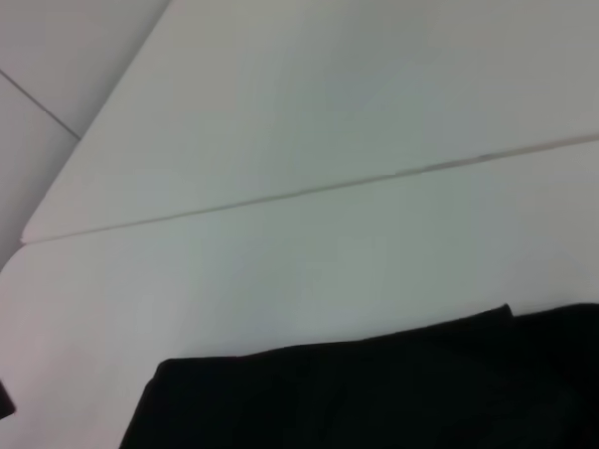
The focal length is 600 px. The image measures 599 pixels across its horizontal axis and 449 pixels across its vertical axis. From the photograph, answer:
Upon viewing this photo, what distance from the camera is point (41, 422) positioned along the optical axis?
1.470 ft

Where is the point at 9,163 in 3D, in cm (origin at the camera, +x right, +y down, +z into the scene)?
(-35.3, -7.4, 74.4)

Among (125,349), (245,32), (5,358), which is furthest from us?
(245,32)

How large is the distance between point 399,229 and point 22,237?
0.523m

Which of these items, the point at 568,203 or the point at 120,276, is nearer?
the point at 568,203

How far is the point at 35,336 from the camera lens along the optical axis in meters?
0.537

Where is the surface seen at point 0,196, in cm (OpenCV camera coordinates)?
(-36.0, -3.4, 73.6)

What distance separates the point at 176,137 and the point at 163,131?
0.039m

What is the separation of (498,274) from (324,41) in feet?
1.095

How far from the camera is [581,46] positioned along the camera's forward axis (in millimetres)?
350

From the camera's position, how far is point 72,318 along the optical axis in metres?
0.518

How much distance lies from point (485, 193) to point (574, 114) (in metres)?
0.062

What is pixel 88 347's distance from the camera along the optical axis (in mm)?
472

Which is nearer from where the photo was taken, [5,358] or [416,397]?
[416,397]

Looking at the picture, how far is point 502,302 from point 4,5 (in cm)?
71.4

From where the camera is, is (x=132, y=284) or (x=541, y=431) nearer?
(x=541, y=431)

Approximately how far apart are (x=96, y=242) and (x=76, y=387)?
17.1cm

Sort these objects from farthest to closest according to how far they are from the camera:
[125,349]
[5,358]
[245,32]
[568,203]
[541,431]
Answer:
1. [245,32]
2. [5,358]
3. [125,349]
4. [568,203]
5. [541,431]

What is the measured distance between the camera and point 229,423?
1.061 feet

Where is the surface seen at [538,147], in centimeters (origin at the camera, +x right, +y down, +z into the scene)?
(12.8, -4.1, 32.3)

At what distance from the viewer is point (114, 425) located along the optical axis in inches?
15.50

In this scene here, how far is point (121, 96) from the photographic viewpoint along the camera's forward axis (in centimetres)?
80.9

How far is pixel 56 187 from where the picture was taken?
74.5 cm
